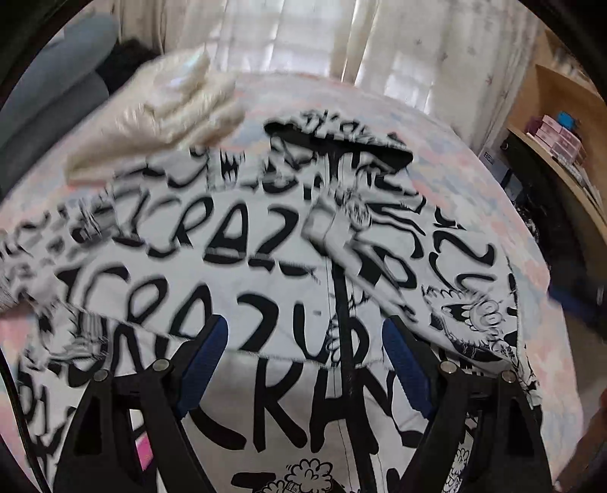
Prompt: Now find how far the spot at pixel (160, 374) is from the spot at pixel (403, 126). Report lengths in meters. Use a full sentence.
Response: From the spot at pixel (403, 126) to the spot at pixel (160, 374) it is 0.826 m.

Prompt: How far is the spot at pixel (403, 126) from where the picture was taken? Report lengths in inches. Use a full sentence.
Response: The camera is separated from the spot at pixel (403, 126) by 24.6 in.

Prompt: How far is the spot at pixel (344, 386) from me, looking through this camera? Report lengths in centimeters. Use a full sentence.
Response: The distance between the lens and the spot at pixel (344, 386) is 17.7 cm.

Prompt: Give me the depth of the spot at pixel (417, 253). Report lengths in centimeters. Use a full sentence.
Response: The z-distance from the camera to the spot at pixel (417, 253) is 28.8 cm.

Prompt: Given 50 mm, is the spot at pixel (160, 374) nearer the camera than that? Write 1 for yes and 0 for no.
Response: 0

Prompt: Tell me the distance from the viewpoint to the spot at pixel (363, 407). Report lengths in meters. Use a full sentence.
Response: In camera coordinates, the spot at pixel (363, 407) has a depth of 0.165 m.

